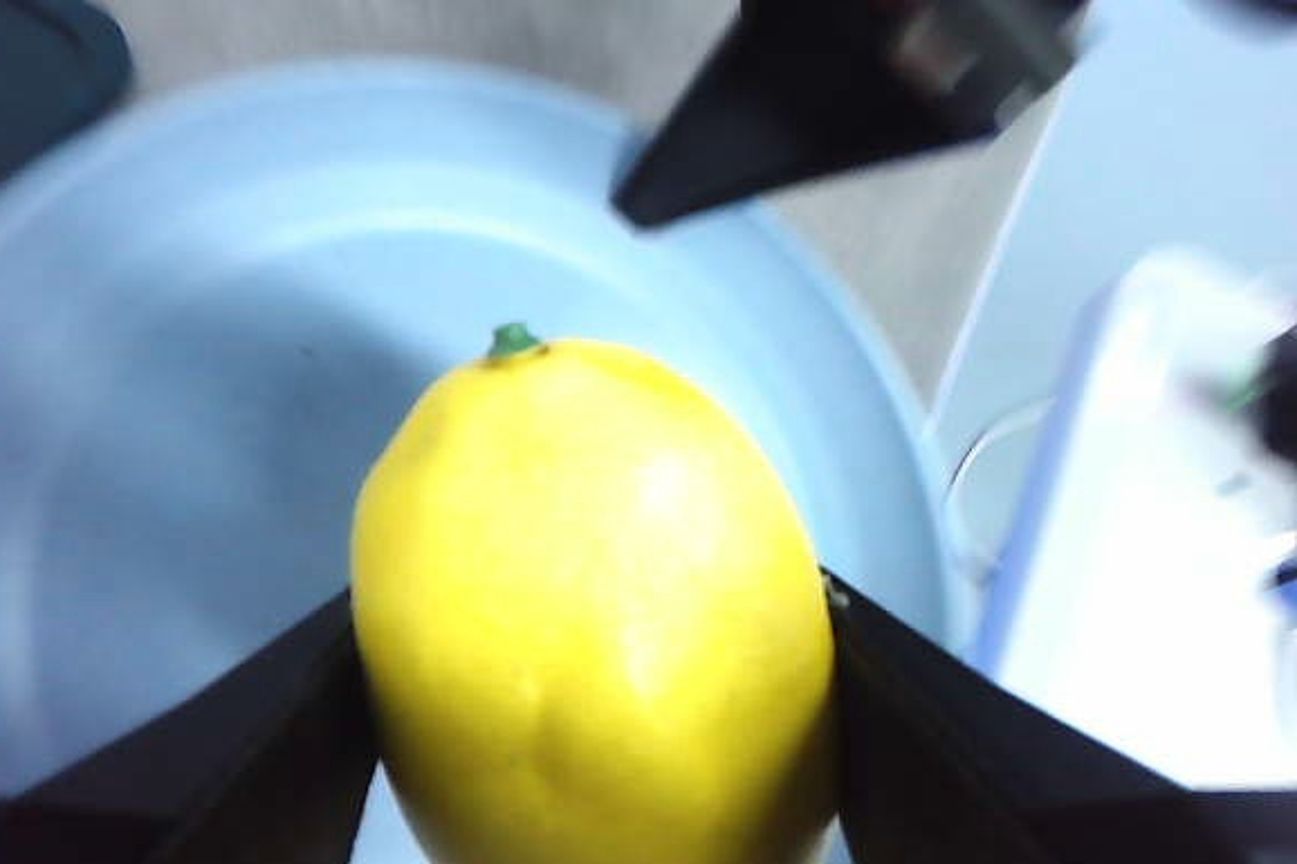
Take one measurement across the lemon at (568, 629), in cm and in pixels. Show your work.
Actual size ≈ 4.9 cm
Endpoints: (357, 629), (829, 629)
Apparent size = 829 - 357 = 472 px
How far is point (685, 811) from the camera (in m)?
0.09
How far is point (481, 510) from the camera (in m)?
0.10
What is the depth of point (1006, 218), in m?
0.38
